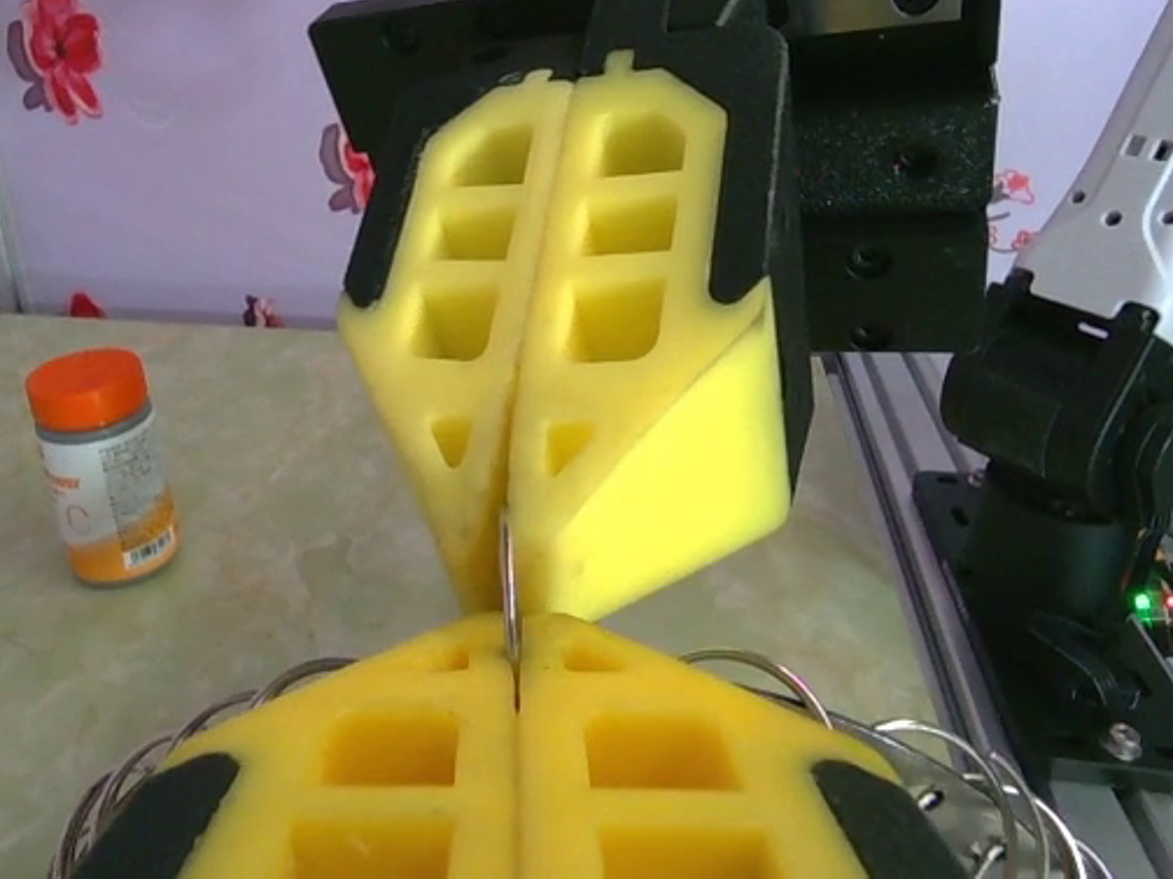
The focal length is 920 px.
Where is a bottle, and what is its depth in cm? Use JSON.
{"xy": [101, 465], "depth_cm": 42.3}
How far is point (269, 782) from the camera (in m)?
0.062
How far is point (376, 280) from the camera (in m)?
0.112
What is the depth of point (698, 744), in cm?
7.1
